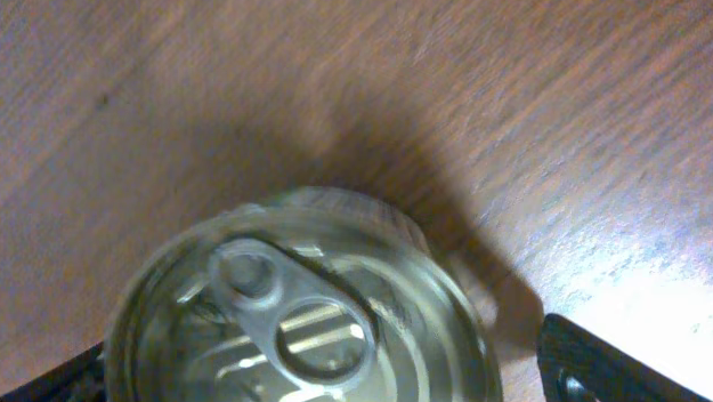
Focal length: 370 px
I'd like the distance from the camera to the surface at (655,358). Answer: Approximately 95 mm
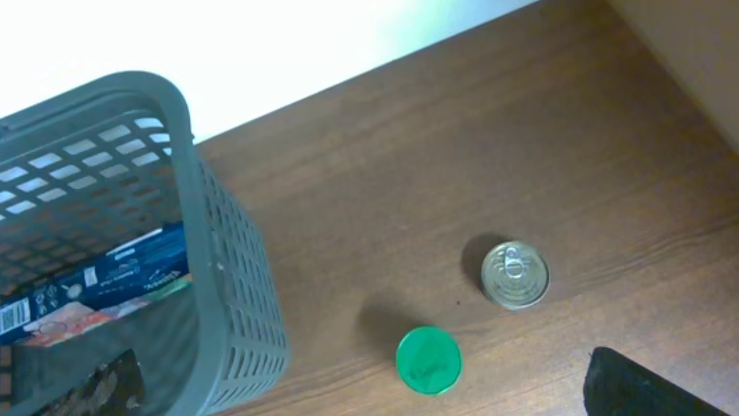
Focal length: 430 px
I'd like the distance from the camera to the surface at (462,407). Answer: Approximately 478 mm
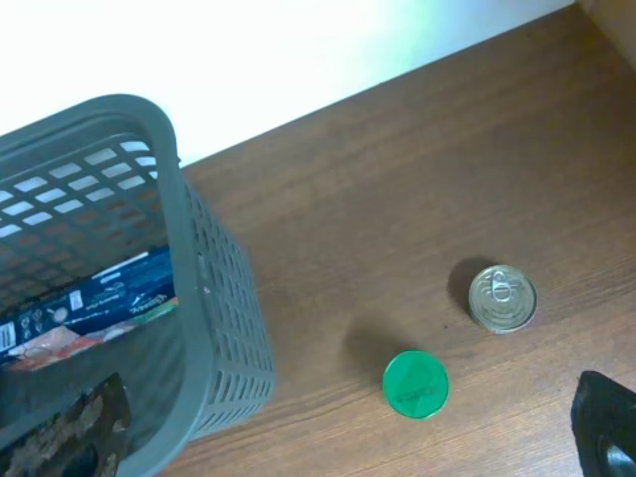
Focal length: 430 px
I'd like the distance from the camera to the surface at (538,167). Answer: Approximately 553 mm
